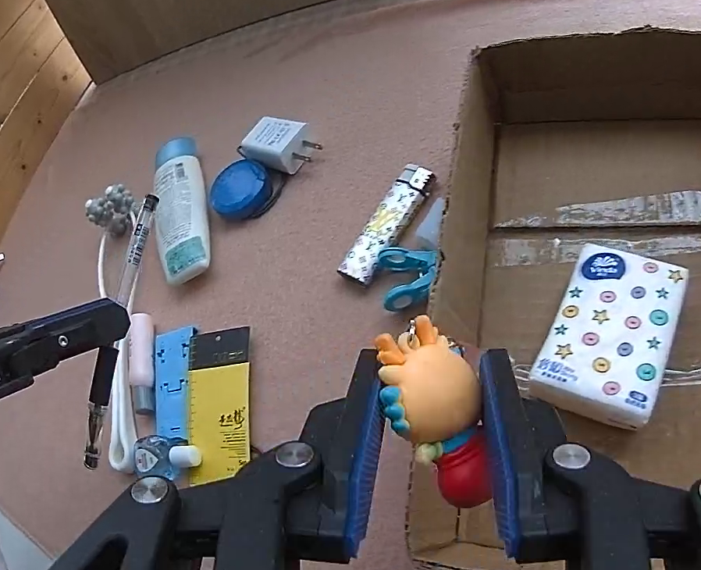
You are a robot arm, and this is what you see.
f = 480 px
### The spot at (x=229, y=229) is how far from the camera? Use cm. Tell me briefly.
Looks like 35.3 centimeters.

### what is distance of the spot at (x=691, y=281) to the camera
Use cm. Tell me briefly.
19.5 centimeters from the camera.

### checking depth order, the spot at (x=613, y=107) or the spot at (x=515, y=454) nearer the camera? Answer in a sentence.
The spot at (x=515, y=454) is nearer the lens.

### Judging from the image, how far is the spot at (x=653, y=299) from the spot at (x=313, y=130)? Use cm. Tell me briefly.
About 27.5 centimeters, straight-line.

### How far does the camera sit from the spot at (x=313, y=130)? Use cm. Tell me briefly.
36.1 centimeters or so.

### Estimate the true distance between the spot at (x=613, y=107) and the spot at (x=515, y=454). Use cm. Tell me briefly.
Roughly 24.7 centimeters in a straight line.

